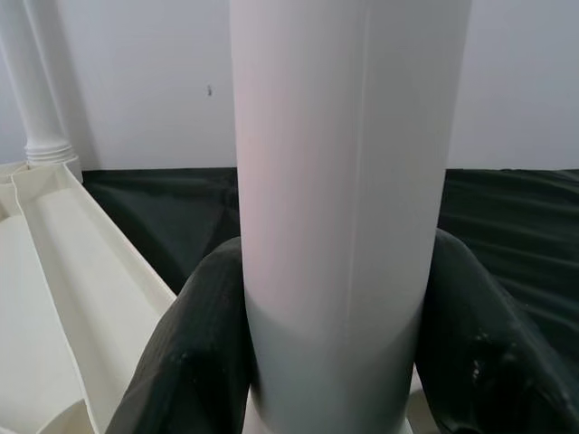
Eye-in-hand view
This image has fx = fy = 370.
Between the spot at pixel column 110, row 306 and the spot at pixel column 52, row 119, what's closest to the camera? the spot at pixel column 110, row 306
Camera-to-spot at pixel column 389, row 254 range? 5.6 centimeters
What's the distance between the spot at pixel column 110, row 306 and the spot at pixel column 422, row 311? 21.8 centimeters
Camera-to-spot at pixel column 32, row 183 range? 41.3 centimeters
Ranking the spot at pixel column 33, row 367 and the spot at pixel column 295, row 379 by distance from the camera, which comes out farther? the spot at pixel column 33, row 367
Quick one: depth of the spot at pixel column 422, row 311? 6.6 centimeters
